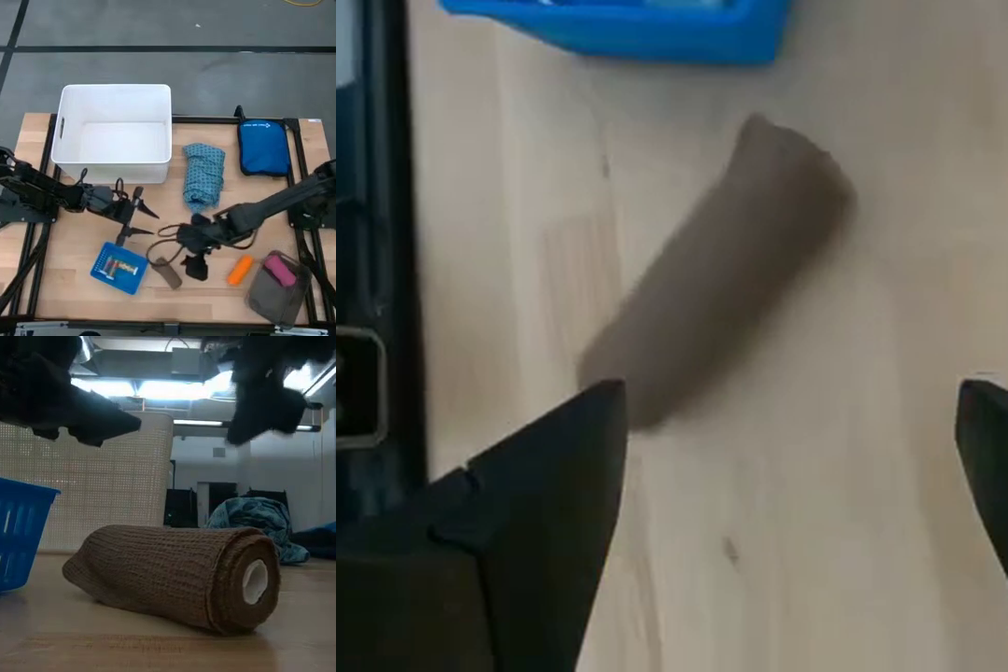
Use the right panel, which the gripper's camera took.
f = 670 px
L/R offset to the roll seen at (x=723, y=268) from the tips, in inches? left 0.6 in
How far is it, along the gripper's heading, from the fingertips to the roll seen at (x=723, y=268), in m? 0.119 m
